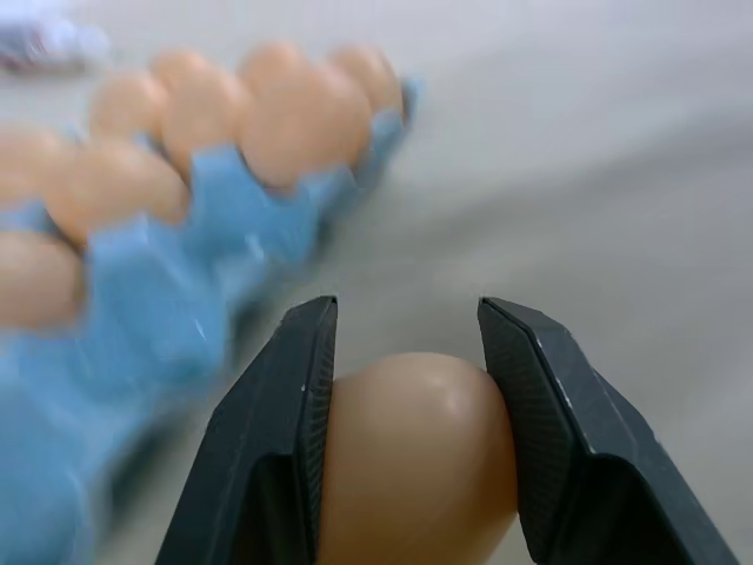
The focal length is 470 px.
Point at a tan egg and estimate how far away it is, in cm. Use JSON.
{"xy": [307, 126], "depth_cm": 16.5}
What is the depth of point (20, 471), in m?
0.106
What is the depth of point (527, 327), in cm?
8.0
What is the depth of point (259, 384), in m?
0.069
